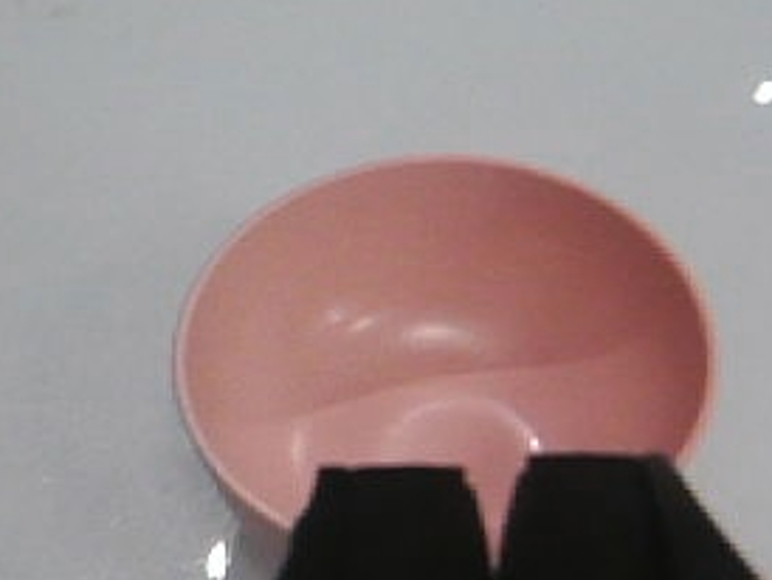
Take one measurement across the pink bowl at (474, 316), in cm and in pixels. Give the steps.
Real size ≈ 13.1 cm
Opposite edges: (179, 332), (708, 361)
Apparent size = sqrt((708 - 179)^2 + (361 - 332)^2) = 530 px
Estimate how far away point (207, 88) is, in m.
0.507
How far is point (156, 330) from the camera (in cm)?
41.8
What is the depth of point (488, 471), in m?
0.373
